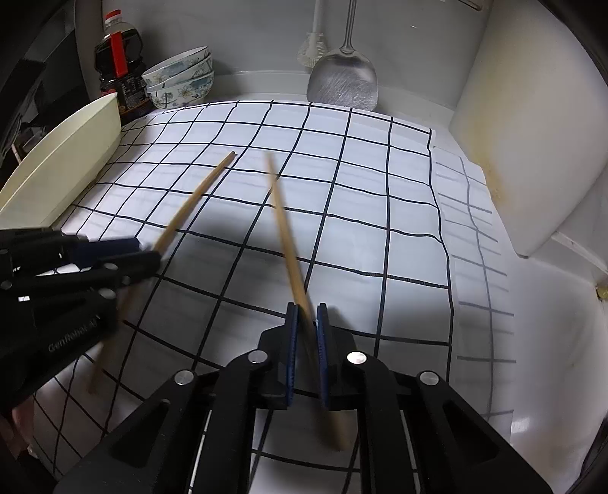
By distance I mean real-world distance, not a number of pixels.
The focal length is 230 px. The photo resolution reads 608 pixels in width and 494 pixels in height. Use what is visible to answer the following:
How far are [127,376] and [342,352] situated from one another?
0.416 feet

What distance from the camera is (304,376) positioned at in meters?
0.11

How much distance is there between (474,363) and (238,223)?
19.0 cm

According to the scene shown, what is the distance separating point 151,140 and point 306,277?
0.919 feet

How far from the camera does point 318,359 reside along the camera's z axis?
11.3 cm

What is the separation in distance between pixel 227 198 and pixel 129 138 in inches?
9.65

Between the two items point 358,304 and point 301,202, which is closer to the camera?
point 358,304

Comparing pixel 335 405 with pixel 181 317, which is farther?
pixel 181 317

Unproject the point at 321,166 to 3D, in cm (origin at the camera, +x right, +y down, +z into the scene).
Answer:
(1.4, -8.4, 20.1)

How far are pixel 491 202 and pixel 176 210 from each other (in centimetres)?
31.2

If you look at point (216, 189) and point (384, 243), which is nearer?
point (384, 243)

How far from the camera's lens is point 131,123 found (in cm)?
25.9

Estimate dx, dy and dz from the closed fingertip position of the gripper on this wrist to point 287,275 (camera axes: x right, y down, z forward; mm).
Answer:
(-12, -27, 12)

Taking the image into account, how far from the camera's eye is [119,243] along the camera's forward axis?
12.0 centimetres

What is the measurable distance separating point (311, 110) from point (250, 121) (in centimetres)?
7.1

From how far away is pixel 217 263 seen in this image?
0.14 metres

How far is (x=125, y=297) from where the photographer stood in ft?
0.41

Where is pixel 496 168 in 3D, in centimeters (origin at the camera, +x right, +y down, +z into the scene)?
(22.6, -10.7, 19.2)

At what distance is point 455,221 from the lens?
0.577 feet

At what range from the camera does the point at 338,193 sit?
0.591 feet

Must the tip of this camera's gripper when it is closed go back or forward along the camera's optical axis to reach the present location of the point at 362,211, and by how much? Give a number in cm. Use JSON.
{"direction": "forward", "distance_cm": 4.1}

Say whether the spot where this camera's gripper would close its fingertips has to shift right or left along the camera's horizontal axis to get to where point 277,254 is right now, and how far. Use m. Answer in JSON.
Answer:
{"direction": "left", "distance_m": 0.019}

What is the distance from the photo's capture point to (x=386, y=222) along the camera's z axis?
0.17 meters

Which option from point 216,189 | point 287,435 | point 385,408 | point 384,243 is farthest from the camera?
point 216,189

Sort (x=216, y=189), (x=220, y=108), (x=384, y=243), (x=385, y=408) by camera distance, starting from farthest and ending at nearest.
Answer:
(x=220, y=108), (x=216, y=189), (x=384, y=243), (x=385, y=408)

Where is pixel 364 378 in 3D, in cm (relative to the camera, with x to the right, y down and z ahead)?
(1.9, 3.9, 6.7)

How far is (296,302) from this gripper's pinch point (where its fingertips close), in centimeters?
1.4
